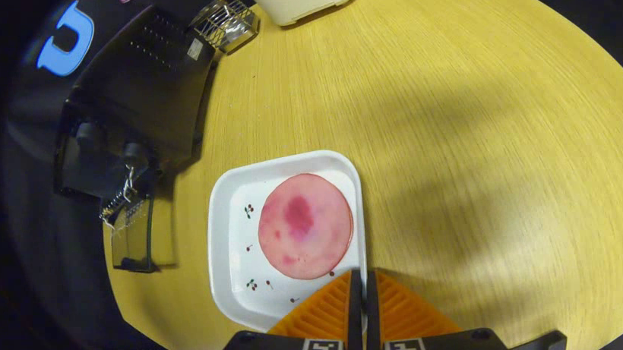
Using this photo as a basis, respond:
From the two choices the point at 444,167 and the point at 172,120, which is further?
the point at 172,120

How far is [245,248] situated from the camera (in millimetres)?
208

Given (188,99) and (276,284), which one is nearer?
(276,284)

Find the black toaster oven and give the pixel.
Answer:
[140,87]

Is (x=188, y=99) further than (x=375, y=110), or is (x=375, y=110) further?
(x=188, y=99)

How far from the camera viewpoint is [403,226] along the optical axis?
14.7cm

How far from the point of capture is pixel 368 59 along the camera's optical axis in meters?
0.206

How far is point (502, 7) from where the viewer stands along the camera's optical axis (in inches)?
5.64

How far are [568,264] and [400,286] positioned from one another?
0.363ft

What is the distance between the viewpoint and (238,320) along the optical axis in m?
0.169

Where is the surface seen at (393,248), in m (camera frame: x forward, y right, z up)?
(0.146, 0.050, -0.054)

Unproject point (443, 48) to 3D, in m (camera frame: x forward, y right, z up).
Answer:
(0.168, 0.108, 0.130)

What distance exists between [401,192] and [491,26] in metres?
0.205

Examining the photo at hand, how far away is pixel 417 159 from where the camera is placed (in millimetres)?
155

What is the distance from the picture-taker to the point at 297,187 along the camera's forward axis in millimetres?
190

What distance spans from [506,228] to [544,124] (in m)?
0.088

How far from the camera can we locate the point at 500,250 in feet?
0.356

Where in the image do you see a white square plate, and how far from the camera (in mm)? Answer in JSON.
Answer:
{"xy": [235, 247], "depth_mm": 214}

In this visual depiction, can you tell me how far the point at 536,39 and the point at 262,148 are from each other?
291 millimetres

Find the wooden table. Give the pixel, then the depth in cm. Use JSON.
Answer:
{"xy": [482, 118], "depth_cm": 13.7}
